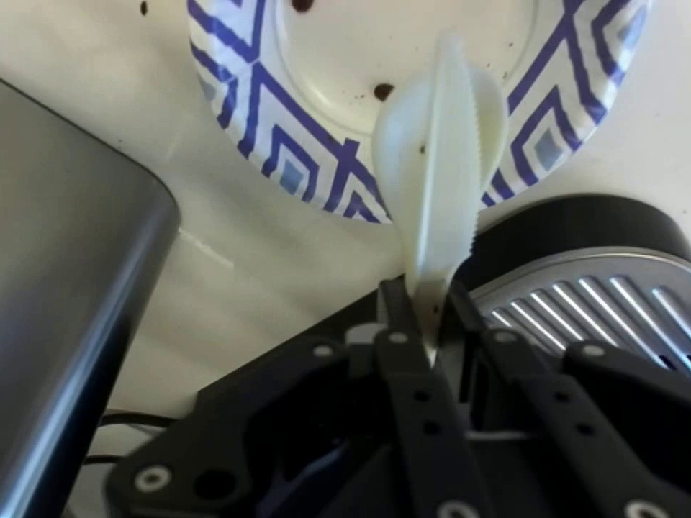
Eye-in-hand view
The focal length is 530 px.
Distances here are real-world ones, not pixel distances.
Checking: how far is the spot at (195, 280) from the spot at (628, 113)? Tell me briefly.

Straight line: 24.4 centimetres.

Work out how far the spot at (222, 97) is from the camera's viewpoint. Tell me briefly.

The depth is 18.8 centimetres.

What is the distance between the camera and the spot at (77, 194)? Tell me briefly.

That's 23.1 centimetres.

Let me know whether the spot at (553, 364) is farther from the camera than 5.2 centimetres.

yep

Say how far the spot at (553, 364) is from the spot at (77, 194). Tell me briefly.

Somewhere around 20.6 centimetres.

